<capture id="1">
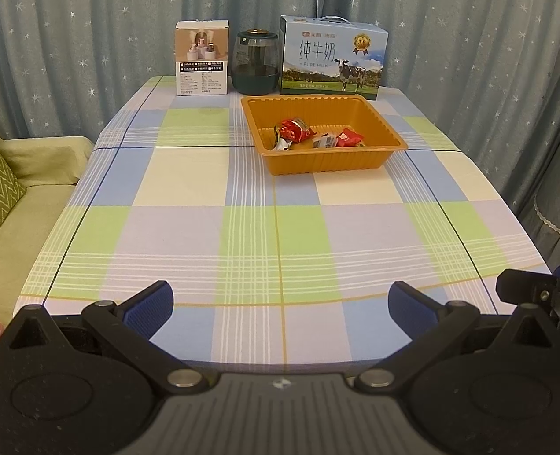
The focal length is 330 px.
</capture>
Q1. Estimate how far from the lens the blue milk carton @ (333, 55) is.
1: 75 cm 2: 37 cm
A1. 1

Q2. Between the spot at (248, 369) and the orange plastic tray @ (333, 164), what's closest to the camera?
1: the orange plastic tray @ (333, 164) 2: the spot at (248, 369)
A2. 2

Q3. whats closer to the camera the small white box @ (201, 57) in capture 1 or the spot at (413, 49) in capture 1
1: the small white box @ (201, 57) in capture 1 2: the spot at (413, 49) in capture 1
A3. 1

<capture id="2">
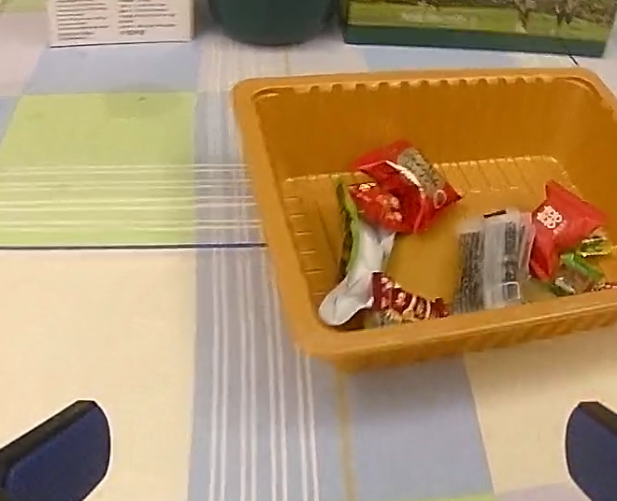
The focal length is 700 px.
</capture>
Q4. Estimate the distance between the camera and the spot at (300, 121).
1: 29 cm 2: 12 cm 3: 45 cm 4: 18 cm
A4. 3

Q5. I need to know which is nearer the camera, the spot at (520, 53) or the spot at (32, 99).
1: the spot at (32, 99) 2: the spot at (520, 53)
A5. 1

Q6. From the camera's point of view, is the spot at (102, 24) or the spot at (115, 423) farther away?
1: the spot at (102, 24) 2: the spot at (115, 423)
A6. 1

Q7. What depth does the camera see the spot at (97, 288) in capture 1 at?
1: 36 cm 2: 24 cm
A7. 1

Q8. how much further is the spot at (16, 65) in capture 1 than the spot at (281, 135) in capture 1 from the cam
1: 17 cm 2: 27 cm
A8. 1

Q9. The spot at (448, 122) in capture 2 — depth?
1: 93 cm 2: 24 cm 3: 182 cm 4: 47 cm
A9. 4

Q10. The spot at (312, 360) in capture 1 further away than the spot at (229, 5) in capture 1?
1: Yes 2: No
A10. 2

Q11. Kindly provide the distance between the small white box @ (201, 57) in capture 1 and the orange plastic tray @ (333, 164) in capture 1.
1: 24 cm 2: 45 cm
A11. 2

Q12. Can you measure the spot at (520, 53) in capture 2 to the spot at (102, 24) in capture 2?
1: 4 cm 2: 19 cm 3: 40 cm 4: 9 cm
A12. 3

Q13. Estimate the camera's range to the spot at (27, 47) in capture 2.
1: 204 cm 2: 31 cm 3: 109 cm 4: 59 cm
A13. 4

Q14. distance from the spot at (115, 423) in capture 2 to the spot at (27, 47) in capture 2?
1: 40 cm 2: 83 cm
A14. 1

